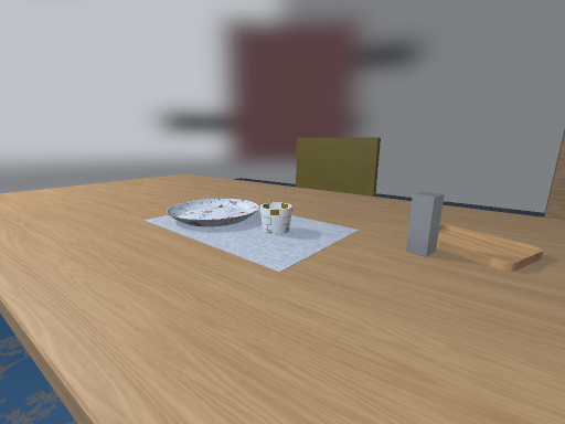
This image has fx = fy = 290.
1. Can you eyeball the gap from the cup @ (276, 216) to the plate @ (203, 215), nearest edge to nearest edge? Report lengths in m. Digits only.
0.04
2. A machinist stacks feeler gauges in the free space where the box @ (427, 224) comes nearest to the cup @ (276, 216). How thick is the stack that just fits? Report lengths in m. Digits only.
0.19
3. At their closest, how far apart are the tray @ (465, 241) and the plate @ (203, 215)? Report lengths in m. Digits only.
0.29
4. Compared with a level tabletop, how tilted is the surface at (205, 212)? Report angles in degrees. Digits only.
1
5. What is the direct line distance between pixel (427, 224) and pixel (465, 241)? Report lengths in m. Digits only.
0.12
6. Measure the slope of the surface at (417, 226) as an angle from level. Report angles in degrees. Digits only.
90
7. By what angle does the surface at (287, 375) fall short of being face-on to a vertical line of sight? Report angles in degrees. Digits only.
0
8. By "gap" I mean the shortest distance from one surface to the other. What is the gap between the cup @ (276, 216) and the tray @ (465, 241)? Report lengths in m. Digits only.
0.21
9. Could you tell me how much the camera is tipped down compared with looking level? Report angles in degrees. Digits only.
14
